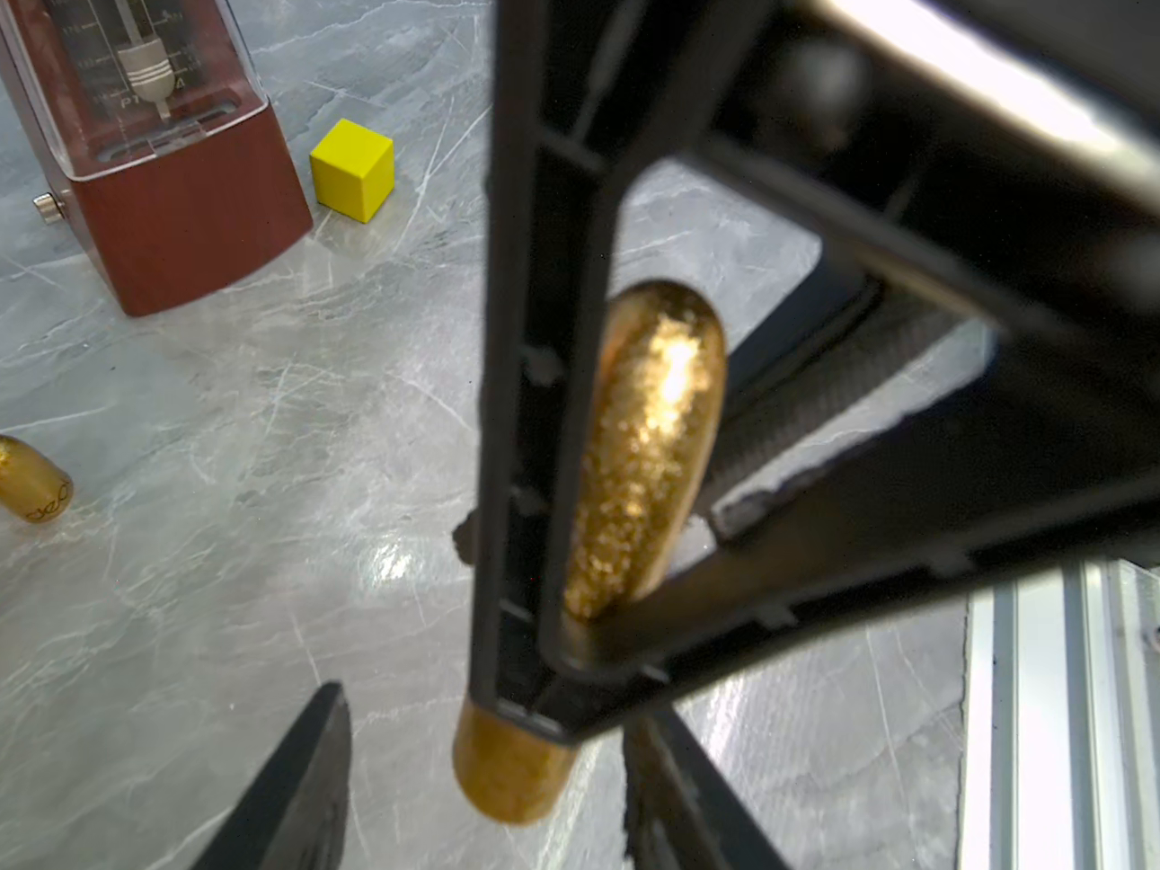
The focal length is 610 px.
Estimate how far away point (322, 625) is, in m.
0.22
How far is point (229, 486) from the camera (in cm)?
23.5
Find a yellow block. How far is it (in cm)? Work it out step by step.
Location: (357, 153)
Edge pixels: (311, 152), (391, 187)
Span in the image = sqrt((391 - 311)**2 + (187 - 152)**2) = 87 px
True span ~ 4.0 cm
Depth = focal length * true span / span in the image = 610 * 4.0 / 87 = 28.0 cm
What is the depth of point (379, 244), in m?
0.30
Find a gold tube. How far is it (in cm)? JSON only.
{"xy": [15, 475], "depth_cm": 20.0}
